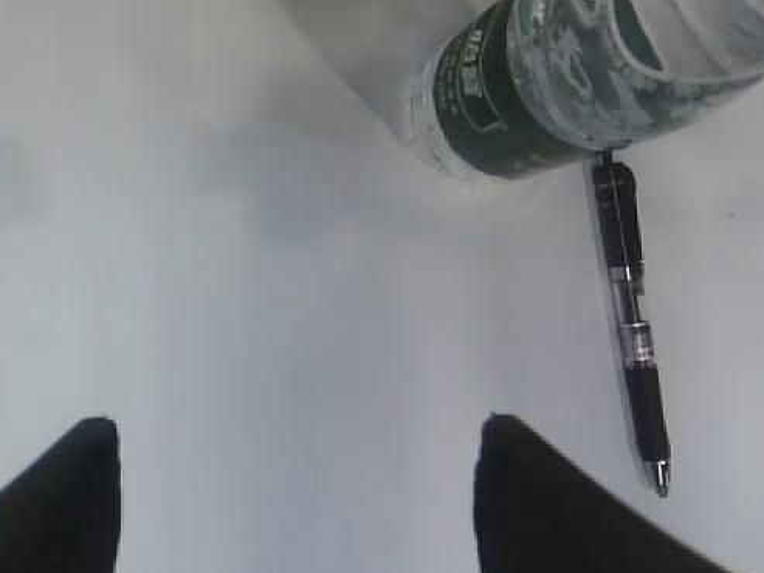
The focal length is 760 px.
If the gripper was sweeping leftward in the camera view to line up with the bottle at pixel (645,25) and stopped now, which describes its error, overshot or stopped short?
overshot

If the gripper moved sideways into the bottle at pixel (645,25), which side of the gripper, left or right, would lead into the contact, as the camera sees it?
right

